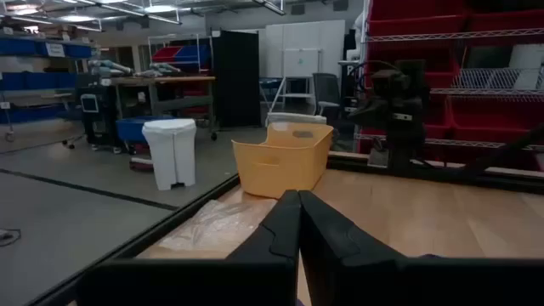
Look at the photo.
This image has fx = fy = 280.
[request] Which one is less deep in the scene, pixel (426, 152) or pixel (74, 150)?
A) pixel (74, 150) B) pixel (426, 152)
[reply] B)
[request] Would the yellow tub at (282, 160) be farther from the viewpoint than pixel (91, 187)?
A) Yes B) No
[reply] B)
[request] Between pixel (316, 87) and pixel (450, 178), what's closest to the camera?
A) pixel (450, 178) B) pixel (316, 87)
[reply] A)
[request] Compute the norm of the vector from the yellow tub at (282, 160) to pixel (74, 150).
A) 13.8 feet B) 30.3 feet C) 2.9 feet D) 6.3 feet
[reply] A)
